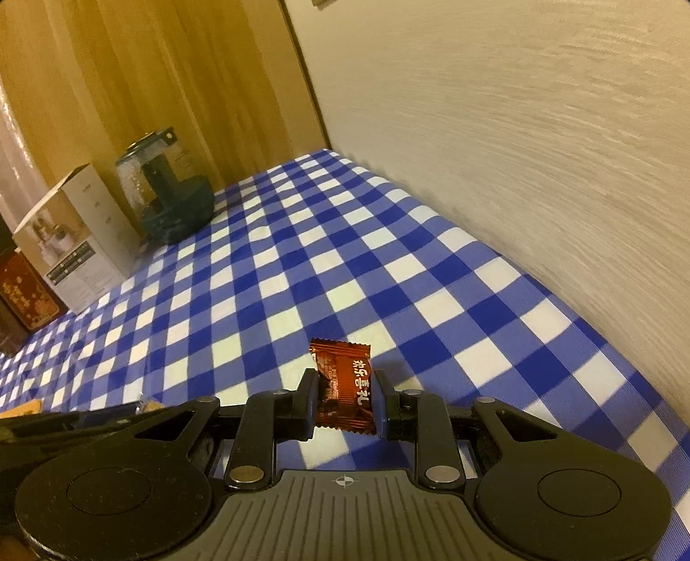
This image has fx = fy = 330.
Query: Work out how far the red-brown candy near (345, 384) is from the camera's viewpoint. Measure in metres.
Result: About 0.134 metres
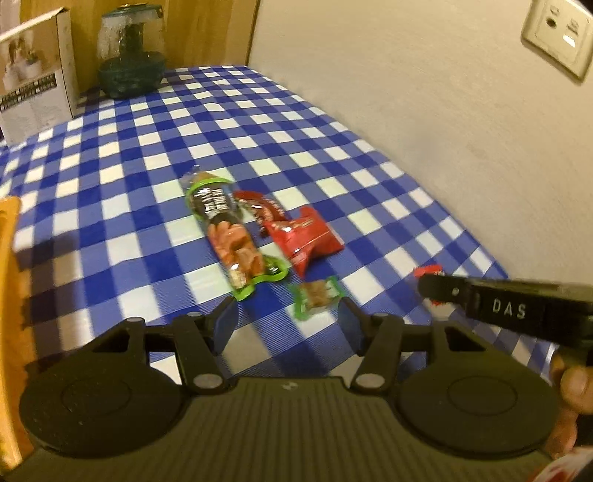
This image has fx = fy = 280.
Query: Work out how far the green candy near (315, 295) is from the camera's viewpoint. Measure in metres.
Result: About 0.188 metres
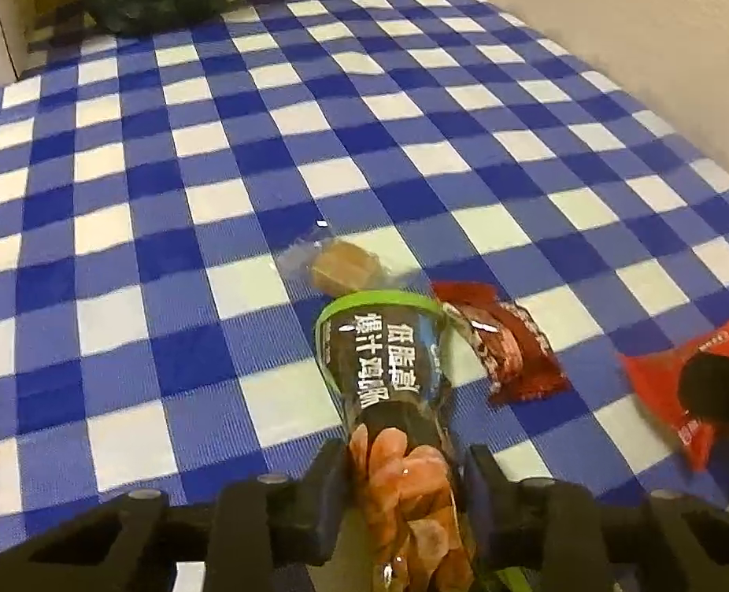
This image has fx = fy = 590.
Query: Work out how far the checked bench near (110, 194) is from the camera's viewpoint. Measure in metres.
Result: About 0.255 metres
